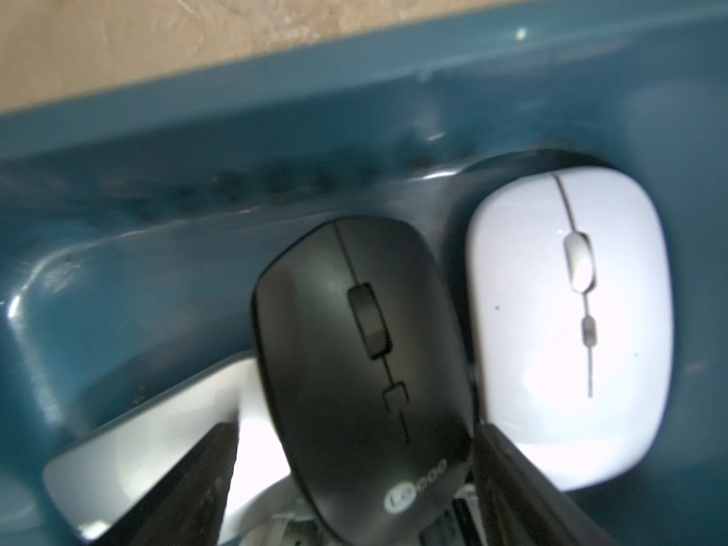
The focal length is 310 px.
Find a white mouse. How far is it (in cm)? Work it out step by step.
Position in the image: (569, 285)
Edge pixels: (559, 171), (587, 485)
Size in the image = √((587 − 559)² + (485 − 171)²) = 315 px
True size ≈ 8.7 cm
Distance from the camera = focal length × true size ÷ size in the image = 310 × 8.7 ÷ 315 = 8.6 cm
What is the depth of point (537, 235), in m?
0.082
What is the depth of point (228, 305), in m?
0.103
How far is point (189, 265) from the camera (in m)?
0.099
